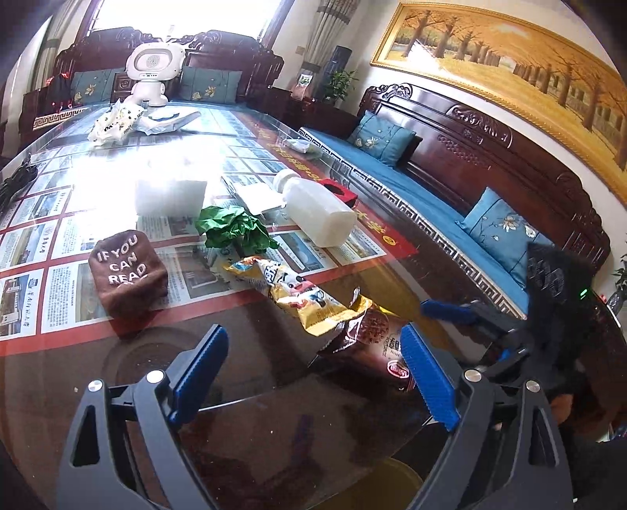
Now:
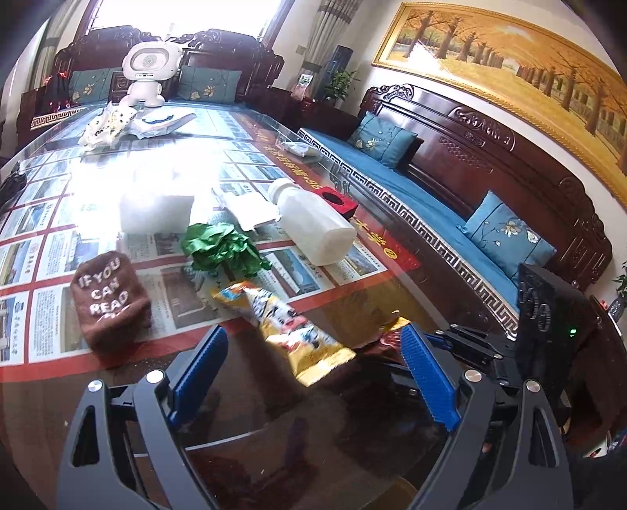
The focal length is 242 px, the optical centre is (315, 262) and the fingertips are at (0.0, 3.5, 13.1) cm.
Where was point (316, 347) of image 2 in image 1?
[323, 306]
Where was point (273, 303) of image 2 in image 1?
[283, 271]
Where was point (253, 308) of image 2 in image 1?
[265, 275]
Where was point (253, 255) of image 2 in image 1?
[263, 233]
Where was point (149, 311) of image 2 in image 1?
[165, 281]
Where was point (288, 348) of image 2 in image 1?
[297, 306]
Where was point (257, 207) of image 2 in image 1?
[264, 195]
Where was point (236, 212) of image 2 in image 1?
[244, 198]
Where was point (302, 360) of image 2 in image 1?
[310, 317]
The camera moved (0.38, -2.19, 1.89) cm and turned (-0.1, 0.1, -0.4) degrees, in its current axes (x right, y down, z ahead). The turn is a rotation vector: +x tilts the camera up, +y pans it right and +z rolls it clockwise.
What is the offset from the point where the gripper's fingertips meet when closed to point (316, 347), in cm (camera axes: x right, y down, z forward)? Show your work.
Same point in image 1: (323, 306)
Lens distortion: too large to triangulate
Estimated depth ≈ 13.7 cm
Right of the camera ≈ 0.1 cm
Down from the camera ≈ 5.1 cm
Offset = (right, down, depth) - fingertips = (0.1, 5.1, 13.7) - (0.0, 3.5, 13.1) = (0.1, 1.6, 0.6) cm
Between the fingers? maybe
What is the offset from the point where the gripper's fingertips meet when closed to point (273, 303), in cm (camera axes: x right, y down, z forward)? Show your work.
Same point in image 1: (283, 271)
Lens distortion: small
Corrected for the turn = (283, 271) rotated by (0.1, -0.1, 0.4) degrees = (283, 270)
Disparity in y = 270 - 303 = -33 px
Pixels from centre = 270 - 262 = 8 px
Depth = (focal length * move down - pixels from centre * move ahead) / disparity = (242 * (-2.19) - 8 * 1.89) / (-33) = (-529.98 - 15.12) / (-33) = -545.1 / (-33) = 16.5 cm
Right of the camera = (x - centre x) * depth / focal length = (273 - 315) * 16.5 / 242 = -2.9 cm
Down from the camera = (y - centre y) * depth / focal length = (303 - 262) * 16.5 / 242 = 2.8 cm
Offset = (right, down, depth) - fingertips = (-2.9, 2.8, 16.5) - (0.0, 3.5, 13.1) = (-2.9, -0.7, 3.4) cm
Between the fingers? no
